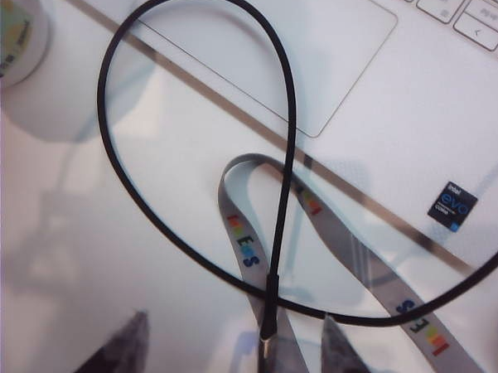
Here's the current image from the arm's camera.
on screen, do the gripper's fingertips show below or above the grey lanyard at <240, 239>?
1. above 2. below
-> 2
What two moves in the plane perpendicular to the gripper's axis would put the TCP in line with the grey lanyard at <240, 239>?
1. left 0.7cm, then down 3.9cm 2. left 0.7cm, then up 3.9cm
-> 1
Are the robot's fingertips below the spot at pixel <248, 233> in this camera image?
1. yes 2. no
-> 1
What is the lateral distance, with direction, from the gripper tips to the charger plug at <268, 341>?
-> right 0.7cm
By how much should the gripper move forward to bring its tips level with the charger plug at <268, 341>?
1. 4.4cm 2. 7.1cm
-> 1
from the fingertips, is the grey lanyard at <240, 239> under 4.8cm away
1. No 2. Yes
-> 1
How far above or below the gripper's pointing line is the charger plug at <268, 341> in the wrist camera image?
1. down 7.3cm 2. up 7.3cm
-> 1
